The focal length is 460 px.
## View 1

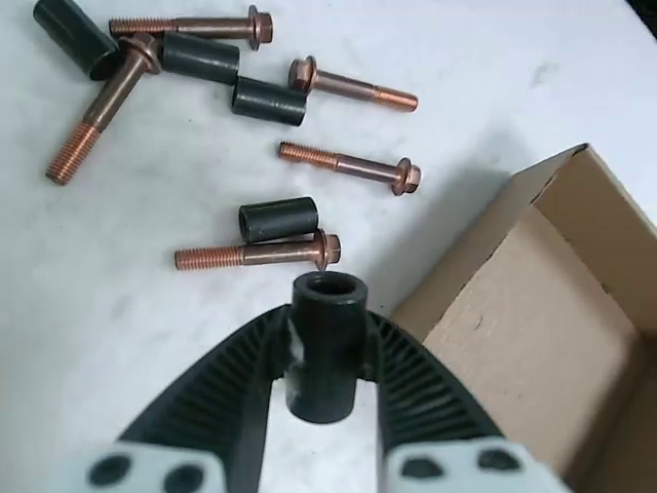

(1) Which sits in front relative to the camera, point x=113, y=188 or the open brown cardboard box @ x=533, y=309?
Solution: point x=113, y=188
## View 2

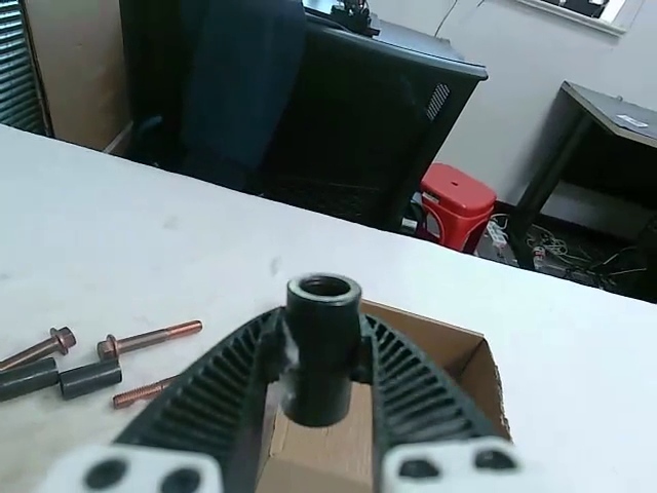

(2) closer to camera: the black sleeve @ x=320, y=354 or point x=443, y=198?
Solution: the black sleeve @ x=320, y=354
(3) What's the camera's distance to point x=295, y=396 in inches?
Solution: 4.9 inches
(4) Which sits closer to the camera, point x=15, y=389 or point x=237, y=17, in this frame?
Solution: point x=15, y=389
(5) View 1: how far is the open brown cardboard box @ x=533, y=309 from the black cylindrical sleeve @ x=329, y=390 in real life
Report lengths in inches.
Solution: 7.0 inches
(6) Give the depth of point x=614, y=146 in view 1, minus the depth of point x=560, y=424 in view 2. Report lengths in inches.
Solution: -2.7 inches
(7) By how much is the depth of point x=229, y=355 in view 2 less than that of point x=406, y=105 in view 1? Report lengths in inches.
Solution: 5.6 inches
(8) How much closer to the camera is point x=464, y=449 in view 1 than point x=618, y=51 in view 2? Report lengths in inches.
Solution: 60.6 inches
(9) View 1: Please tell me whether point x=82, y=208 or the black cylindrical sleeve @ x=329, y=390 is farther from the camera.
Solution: point x=82, y=208
